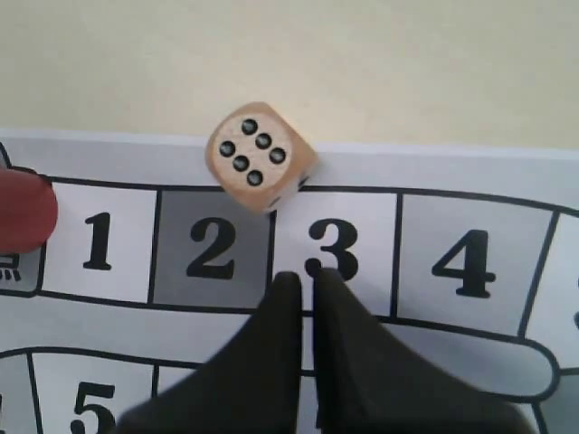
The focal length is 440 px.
Q: closer one? the surface at (375, 366) / the surface at (22, 62)
A: surface at (375, 366)
Q: what depth is the surface at (317, 296) at
I need it in m. Number only.
A: 0.101
Q: The surface at (317, 296) and the surface at (471, 108): distance in m? Number only.
A: 0.096
Q: Is the surface at (479, 290) nearer than 0.2m to the camera or not?
A: yes
